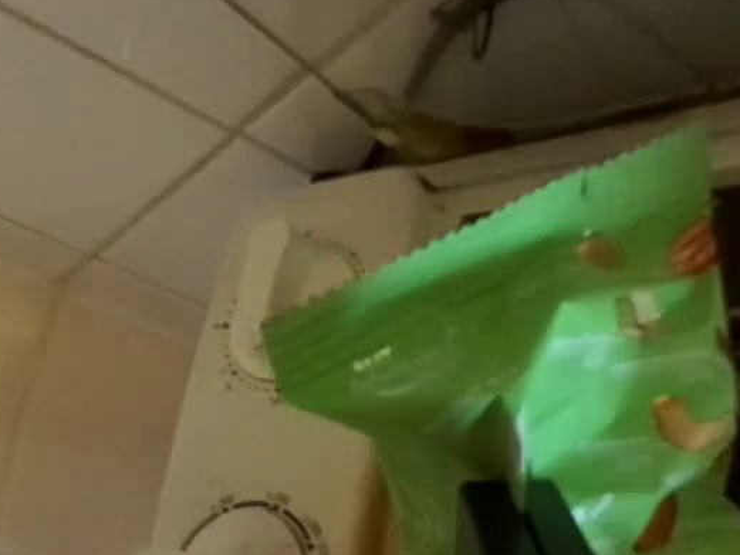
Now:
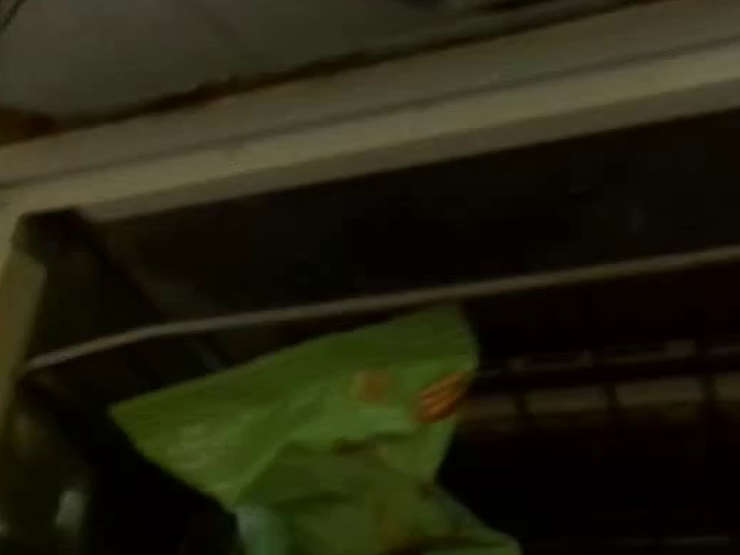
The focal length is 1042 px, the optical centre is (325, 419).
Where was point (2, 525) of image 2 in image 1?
hidden
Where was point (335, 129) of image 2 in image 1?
out of view
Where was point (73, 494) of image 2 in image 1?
hidden
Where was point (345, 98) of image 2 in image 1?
out of view
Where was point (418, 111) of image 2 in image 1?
out of view
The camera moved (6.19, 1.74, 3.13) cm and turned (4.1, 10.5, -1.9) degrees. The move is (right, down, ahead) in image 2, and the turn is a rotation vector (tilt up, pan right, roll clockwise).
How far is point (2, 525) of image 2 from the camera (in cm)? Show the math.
Match in image 1: hidden, so can't triangulate
Depth ≈ 24.4 cm
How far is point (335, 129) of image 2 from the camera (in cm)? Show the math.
Match in image 1: out of view, so can't triangulate
Depth ≈ 22.5 cm
